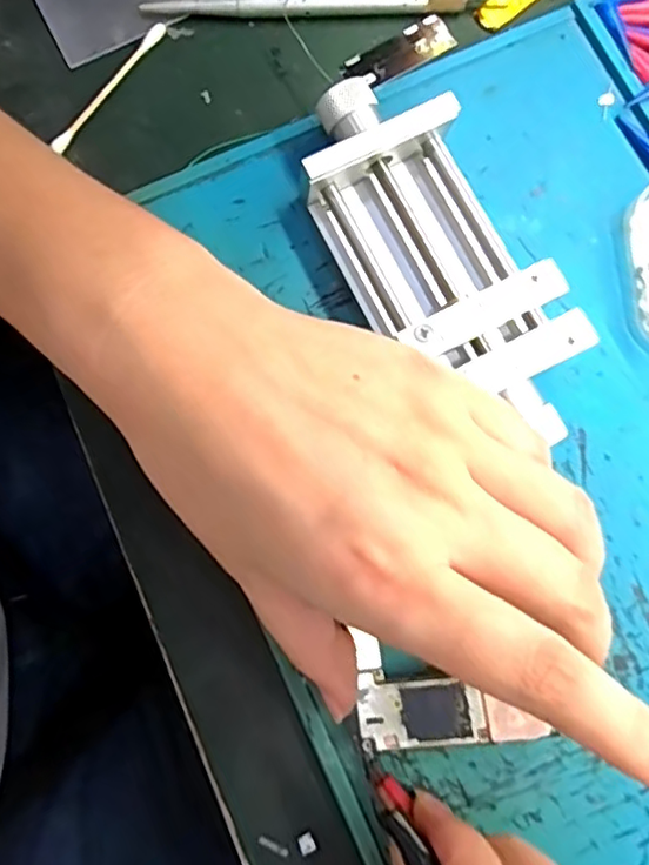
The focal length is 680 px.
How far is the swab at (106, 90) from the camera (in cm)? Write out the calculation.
Endpoints: (164, 23), (54, 152)
Physical size ≈ 6.6 cm
Apparent size = √((164 − 54)² + (152 − 23)²) = 170 px
Depth = focal length × physical size ÷ apparent size = 680 × 6.6 ÷ 170 = 26.4 cm
